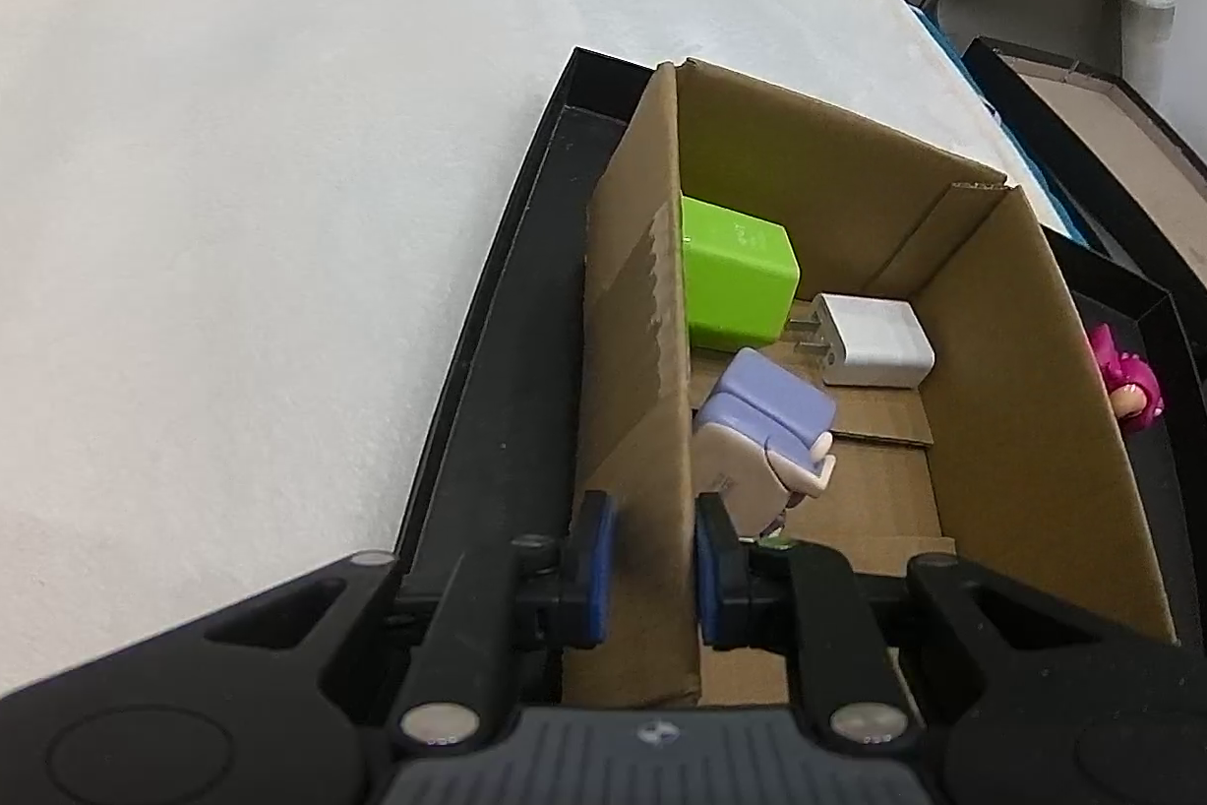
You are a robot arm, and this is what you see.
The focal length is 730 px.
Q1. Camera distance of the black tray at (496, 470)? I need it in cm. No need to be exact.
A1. 24

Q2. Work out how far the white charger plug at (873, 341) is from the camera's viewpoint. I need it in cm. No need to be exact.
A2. 28

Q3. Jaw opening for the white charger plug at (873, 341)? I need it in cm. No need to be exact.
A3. 4

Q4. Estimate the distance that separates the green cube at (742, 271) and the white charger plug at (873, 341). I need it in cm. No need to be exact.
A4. 7

